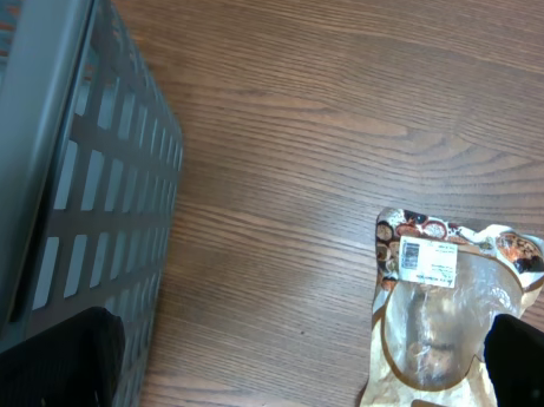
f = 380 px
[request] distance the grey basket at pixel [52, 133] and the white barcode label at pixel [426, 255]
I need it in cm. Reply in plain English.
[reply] A string stretched from the grey basket at pixel [52, 133] to the white barcode label at pixel [426, 255] would measure 30 cm.
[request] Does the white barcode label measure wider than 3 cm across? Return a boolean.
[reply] true
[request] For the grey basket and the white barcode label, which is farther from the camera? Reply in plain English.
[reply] Of the two, the grey basket and the white barcode label, the farther is the white barcode label.
